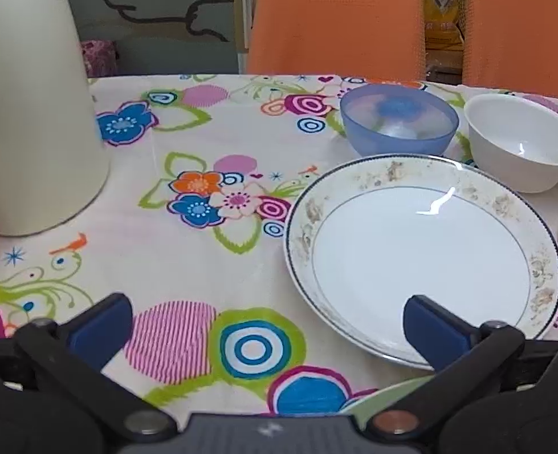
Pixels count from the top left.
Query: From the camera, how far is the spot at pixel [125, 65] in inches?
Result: 58.1 inches
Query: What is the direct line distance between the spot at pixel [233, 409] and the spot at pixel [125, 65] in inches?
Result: 61.6 inches
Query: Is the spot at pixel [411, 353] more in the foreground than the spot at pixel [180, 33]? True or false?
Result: true
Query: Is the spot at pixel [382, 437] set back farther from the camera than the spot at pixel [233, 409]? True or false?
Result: false
